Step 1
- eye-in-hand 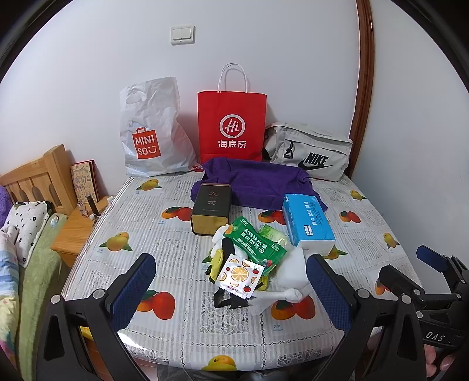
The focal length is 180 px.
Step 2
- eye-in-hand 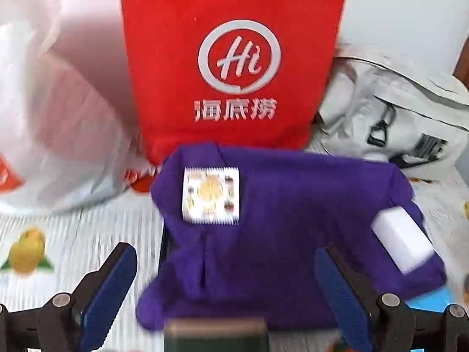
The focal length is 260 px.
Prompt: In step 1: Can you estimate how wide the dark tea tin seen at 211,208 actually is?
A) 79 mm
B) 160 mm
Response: A)

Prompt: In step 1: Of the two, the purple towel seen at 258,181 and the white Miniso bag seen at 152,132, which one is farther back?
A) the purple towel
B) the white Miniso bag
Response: A)

